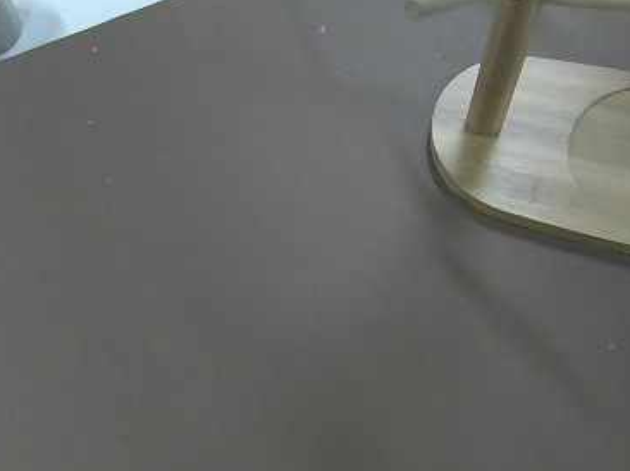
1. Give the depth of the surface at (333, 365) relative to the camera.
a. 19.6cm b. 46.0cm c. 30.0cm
b
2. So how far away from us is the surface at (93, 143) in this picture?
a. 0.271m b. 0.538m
b
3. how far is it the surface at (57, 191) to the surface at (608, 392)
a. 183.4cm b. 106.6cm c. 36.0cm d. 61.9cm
c
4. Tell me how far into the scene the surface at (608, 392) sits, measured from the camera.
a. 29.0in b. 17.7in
b
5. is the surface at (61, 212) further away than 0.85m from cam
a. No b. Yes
a
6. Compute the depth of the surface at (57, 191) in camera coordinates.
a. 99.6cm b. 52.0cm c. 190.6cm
b
